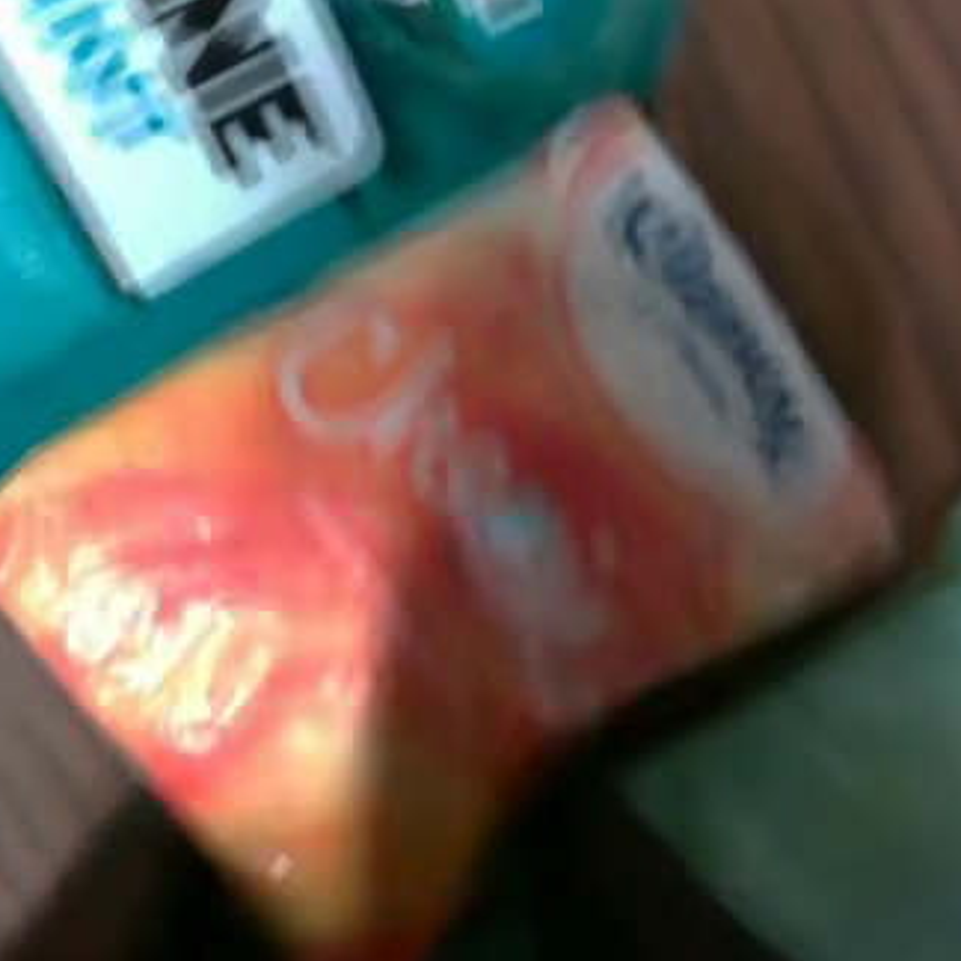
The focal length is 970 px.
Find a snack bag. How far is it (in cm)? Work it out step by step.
Pixel: (502, 484)
Opposite edges: (148, 782), (749, 267)
Apparent size = sqrt((749 - 148)^2 + (782 - 267)^2) = 791 px
Real size ≈ 7.1 cm
Depth = focal length * real size / apparent size = 970 * 7.1 / 791 = 8.7 cm
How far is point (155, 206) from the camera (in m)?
0.079
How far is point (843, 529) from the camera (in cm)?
9.0
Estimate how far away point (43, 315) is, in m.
0.078
